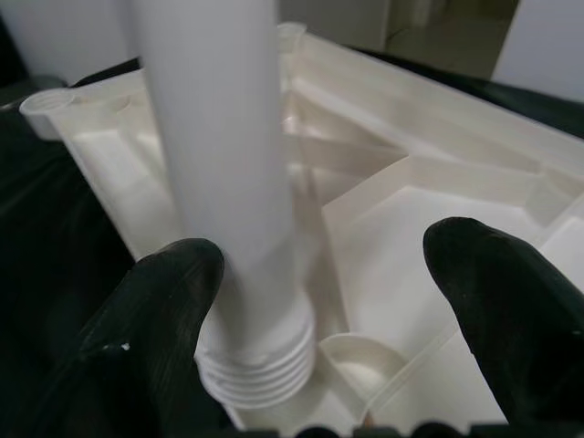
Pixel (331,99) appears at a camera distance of 0.352 metres.
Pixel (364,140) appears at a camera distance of 0.307 metres.
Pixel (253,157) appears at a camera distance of 0.093 metres.
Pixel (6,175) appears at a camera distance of 0.263 metres.
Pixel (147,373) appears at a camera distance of 0.061 metres.
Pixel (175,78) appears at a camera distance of 0.083 metres.
